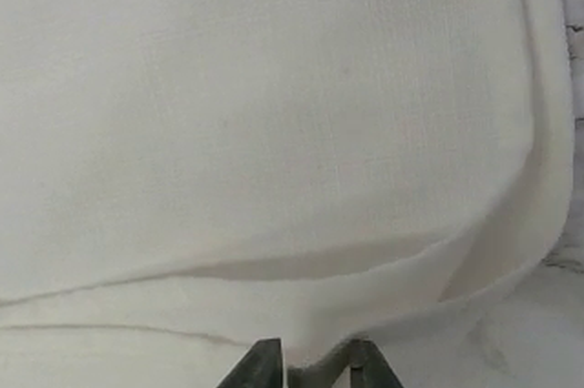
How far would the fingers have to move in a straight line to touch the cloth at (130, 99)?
85 mm.
